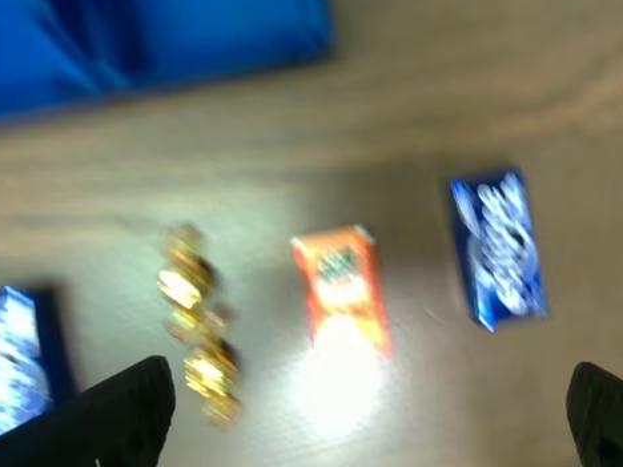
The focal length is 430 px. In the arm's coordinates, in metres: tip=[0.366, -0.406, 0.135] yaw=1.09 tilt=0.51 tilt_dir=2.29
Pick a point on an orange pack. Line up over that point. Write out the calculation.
Orange pack: at (340, 288)
Spot straight below the gripper: (327, 302)
Error right in the image ≈ 0.006 m
Error up in the image ≈ 0.008 m
Image right, in the arm's axes = (cos(yaw), sin(yaw)) = (cos(1.09), sin(1.09)) = (0.462, 0.887)
Image up, in the arm's axes = (-sin(yaw), cos(yaw)) = (-0.887, 0.462)
Move = error right × image right + error up × image up = 0.006 × (0.462, 0.887) + 0.008 × (-0.887, 0.462) = (-0.004, 0.009) m
Goal = tip + move = (0.366, -0.406) + (-0.004, 0.009) = (0.362, -0.397) m
Distance to move = √((-0.004)² + 0.009²) = 0.010 m
Lined up already (within 0.02 m)? 0.010 < 0.02, so yes
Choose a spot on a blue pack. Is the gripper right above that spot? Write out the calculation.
Blue pack: at (499, 248)
Spot straight below the gripper: (327, 302)
Error right in the image ≈ 0.082 m
Error up in the image ≈ 0.028 m
Image right, in the arm's axes = (cos(yaw), sin(yaw)) = (cos(1.09), sin(1.09)) = (0.462, 0.887)
Image up, in the arm's axes = (-sin(yaw), cos(yaw)) = (-0.887, 0.462)
Move = error right × image right + error up × image up = 0.082 × (0.462, 0.887) + 0.028 × (-0.887, 0.462) = (0.013, 0.086) m
Goal = tip + move = (0.366, -0.406) + (0.013, 0.086) = (0.379, -0.320) m
Distance to move = √(0.013² + 0.086²) = 0.087 m
Lined up (within 0.02 m)? 0.087 ≥ 0.02, so no
